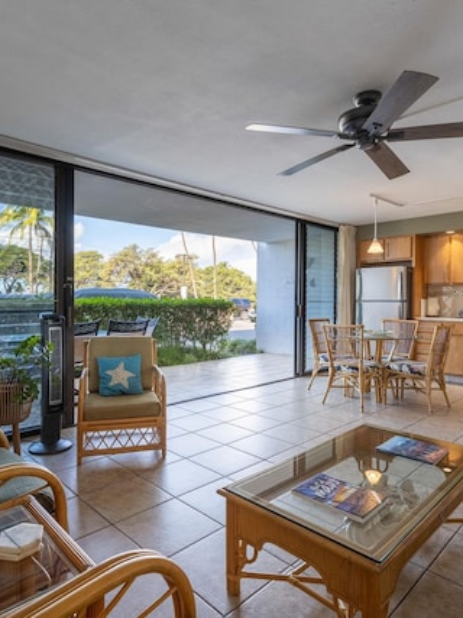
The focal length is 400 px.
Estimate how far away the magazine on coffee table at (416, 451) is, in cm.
205.5
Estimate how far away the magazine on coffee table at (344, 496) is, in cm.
158.8
